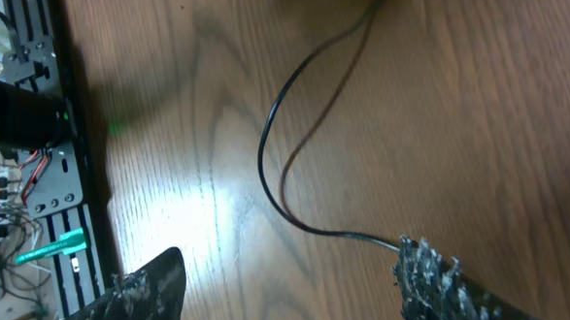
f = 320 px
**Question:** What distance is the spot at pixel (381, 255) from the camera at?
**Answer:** approximately 295 millimeters

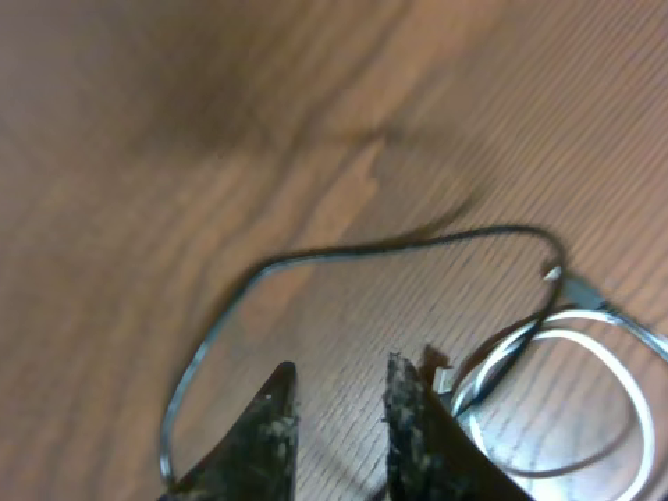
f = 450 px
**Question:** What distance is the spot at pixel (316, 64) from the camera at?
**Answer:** approximately 224 millimeters

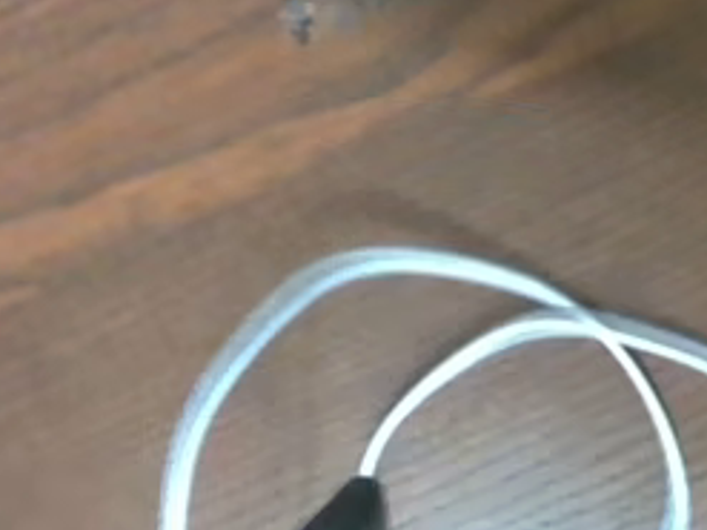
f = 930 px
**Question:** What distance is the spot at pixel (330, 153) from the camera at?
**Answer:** approximately 278 millimeters

